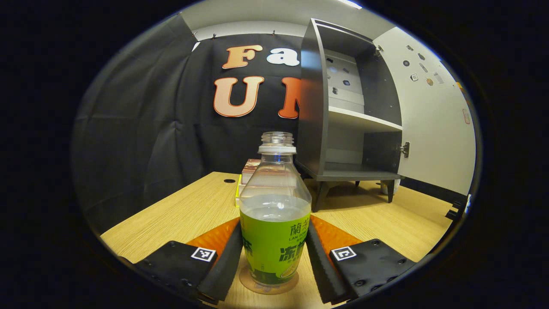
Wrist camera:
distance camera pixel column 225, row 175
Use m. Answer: 0.742 m.
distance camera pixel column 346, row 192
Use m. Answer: 0.540 m.
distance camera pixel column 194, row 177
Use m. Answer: 0.807 m.
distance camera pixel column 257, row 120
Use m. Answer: 0.759 m.
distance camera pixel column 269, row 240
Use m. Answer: 0.089 m.
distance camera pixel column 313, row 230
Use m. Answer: 0.105 m.
